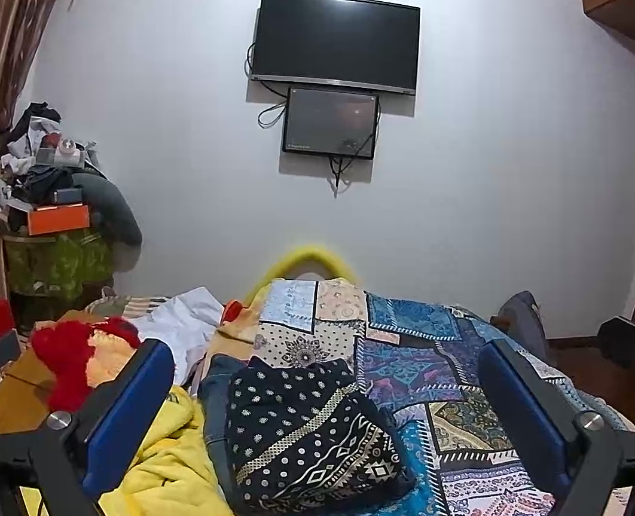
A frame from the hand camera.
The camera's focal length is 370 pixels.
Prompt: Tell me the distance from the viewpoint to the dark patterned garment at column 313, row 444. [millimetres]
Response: 423 mm

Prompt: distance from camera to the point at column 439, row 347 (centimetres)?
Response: 84.4 cm

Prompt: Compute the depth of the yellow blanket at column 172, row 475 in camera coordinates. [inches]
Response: 16.2 in

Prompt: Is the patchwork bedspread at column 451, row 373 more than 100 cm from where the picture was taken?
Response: nope

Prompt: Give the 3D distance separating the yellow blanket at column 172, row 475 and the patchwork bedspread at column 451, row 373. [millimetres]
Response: 535 mm

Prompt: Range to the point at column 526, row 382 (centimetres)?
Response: 9.0 cm

